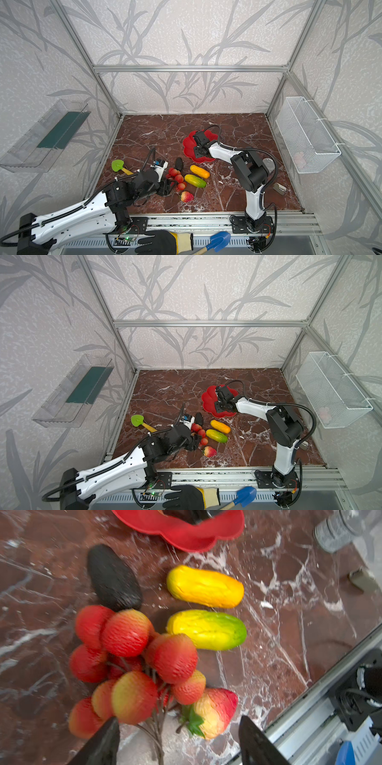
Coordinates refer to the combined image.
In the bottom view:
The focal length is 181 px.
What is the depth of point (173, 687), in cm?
17.6
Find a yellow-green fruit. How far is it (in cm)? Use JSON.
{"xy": [206, 630], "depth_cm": 22.5}
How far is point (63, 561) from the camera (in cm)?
23.5
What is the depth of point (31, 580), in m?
0.22
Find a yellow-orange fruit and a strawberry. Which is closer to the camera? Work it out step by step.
Yellow-orange fruit: at (205, 586), depth ≈ 25.3 cm
Strawberry: at (216, 712), depth ≈ 19.8 cm
Comparison: 19.8 < 25.3
Answer: strawberry
